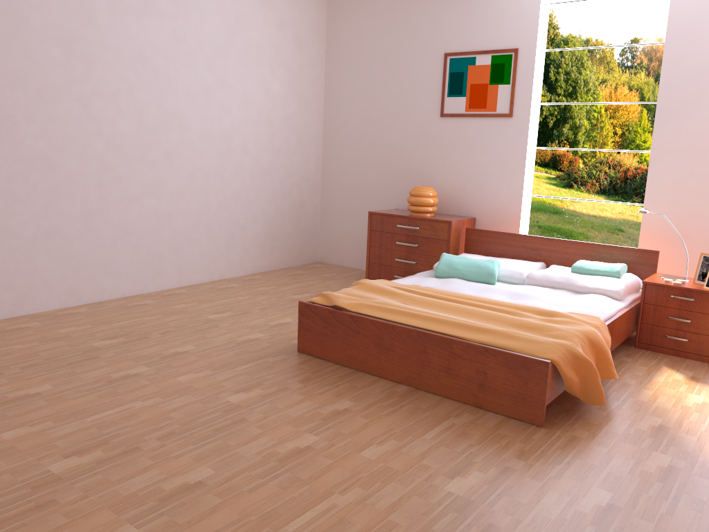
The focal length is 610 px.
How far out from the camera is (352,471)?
2.21 m

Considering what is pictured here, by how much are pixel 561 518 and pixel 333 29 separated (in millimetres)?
4945

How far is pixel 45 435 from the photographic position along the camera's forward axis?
238 cm

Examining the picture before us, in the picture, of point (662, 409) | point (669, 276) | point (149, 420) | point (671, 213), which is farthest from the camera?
point (671, 213)

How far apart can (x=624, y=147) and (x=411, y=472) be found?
519 centimetres

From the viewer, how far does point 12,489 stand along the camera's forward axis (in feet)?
6.60

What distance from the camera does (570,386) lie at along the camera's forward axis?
268cm

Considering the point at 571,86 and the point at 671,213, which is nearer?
the point at 671,213

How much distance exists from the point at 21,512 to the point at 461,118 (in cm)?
423

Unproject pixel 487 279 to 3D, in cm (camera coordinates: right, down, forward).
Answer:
(87, 9, 402)

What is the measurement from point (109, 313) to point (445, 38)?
3.40 m

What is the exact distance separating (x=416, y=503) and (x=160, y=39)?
379 cm

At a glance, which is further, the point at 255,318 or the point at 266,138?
the point at 266,138

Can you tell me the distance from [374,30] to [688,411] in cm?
408

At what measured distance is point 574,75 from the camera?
6424 millimetres

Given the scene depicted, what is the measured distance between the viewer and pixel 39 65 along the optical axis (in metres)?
3.81

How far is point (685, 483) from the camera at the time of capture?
2226 millimetres

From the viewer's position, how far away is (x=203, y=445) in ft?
7.74

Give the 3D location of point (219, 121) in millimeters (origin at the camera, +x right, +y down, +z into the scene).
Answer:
(-1098, -1171, 4982)

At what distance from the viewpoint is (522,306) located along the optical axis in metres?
3.30

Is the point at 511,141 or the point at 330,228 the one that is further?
the point at 330,228

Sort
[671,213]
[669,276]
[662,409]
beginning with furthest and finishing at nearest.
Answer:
1. [671,213]
2. [669,276]
3. [662,409]

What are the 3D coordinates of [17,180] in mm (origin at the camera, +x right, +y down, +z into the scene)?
(-2089, -530, 3807)
